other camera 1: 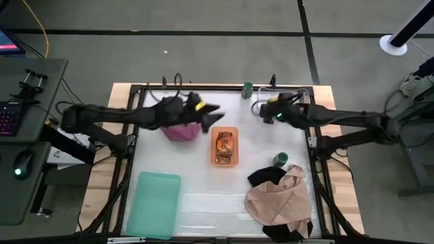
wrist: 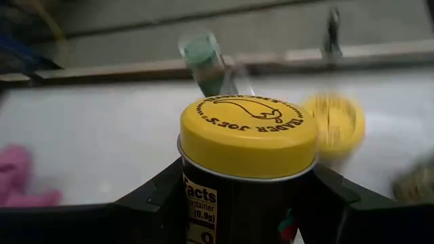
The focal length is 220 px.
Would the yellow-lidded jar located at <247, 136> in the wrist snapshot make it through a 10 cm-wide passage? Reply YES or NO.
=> YES
